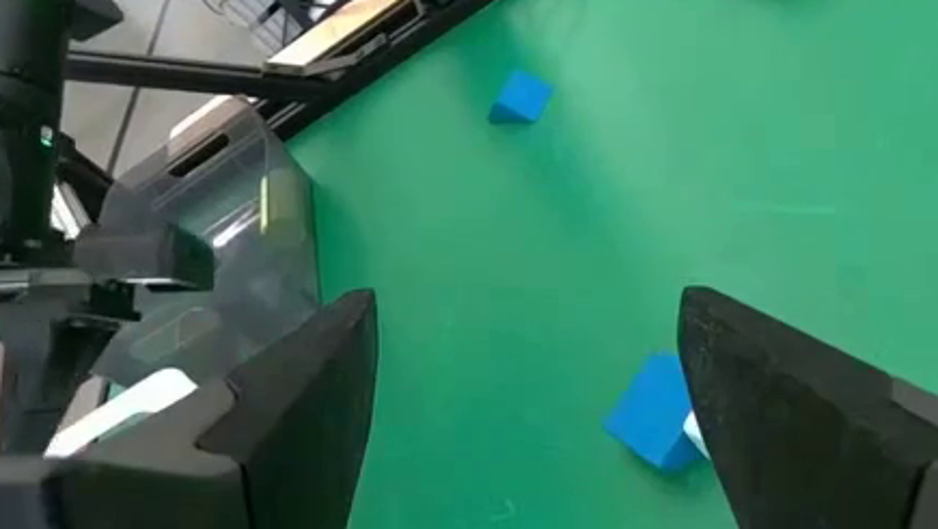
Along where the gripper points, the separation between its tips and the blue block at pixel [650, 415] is 0.122 meters.
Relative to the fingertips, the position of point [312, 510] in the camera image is lower.
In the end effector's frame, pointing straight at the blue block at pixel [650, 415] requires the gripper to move down.
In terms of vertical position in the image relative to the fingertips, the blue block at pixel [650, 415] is further down.
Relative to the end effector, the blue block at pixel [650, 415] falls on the right.
